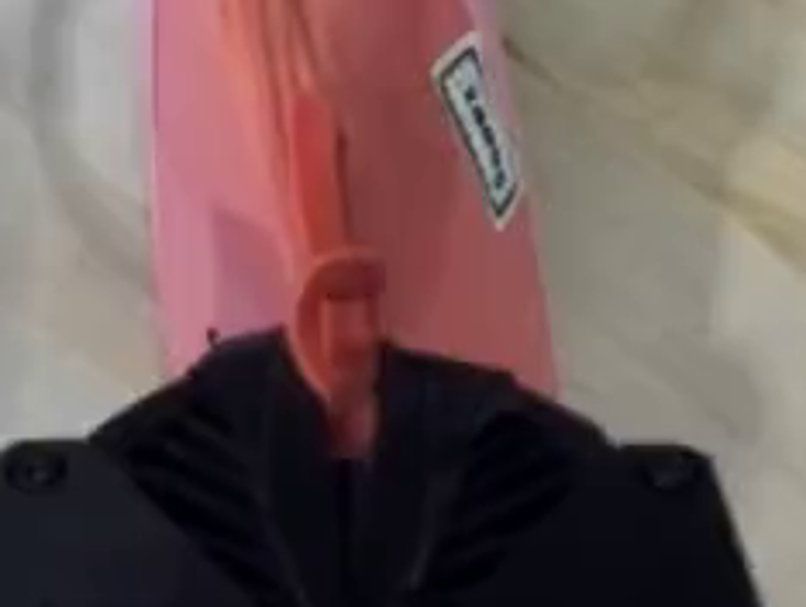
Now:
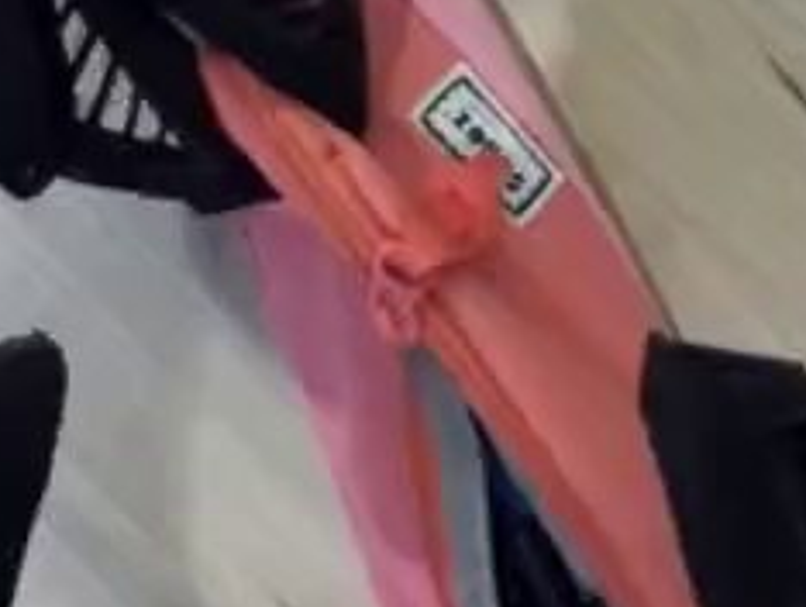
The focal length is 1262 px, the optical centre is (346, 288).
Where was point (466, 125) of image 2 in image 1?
moved
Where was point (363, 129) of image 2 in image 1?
moved
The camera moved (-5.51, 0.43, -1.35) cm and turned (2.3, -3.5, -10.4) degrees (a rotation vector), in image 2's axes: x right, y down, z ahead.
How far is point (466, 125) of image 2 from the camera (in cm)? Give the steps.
Same point in image 1: it moved, so can't triangulate
Estimated depth ≈ 27.9 cm
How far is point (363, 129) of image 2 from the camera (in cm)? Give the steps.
Same point in image 1: it moved, so can't triangulate
Estimated depth ≈ 26.6 cm
